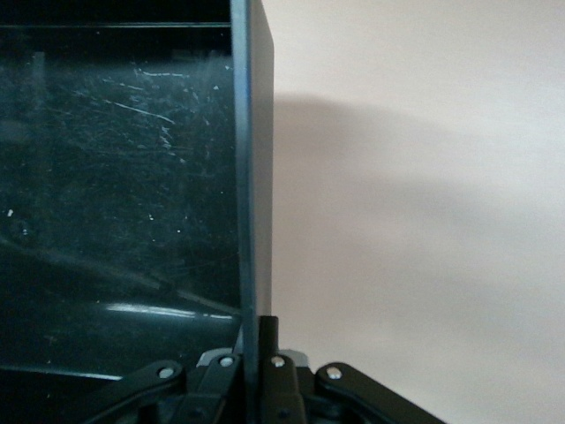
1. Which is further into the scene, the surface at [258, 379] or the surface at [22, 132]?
The surface at [22, 132].
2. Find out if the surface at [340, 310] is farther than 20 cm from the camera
Yes.
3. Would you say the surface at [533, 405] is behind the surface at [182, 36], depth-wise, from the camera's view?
Yes.
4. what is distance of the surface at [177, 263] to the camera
Approximately 19.8 cm.
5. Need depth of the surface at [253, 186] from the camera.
Approximately 9.5 cm.
